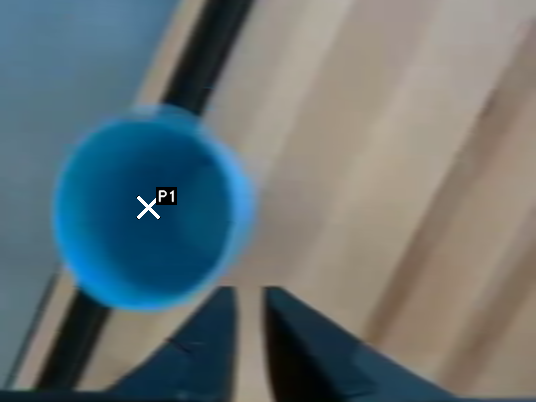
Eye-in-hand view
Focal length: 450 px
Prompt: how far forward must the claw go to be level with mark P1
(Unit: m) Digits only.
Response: 0.155

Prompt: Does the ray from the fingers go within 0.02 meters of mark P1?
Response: No

